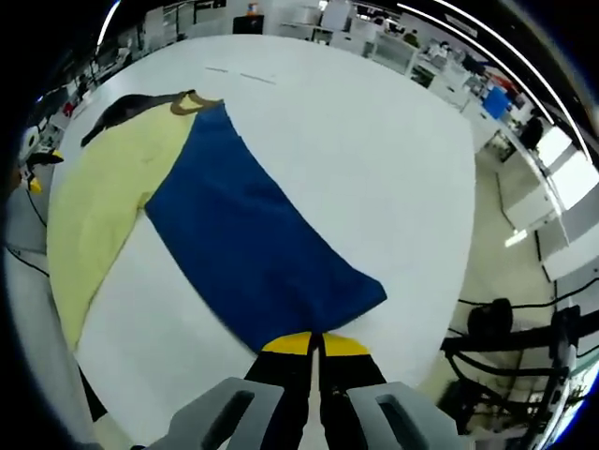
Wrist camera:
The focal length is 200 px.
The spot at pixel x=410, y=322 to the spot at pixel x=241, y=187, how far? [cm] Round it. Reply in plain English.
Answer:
~21 centimetres
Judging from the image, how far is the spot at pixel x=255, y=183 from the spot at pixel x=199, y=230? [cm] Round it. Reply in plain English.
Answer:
Straight line: 7 centimetres.
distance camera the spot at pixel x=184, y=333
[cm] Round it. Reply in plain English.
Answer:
Roughly 13 centimetres from the viewpoint.
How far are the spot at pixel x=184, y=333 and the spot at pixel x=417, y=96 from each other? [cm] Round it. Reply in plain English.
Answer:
Around 76 centimetres, point to point.
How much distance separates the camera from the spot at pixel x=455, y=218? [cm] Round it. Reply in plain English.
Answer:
The depth is 23 centimetres.
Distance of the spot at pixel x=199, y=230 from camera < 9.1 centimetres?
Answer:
No.
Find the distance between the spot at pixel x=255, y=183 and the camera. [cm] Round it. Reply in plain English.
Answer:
Its depth is about 19 centimetres.
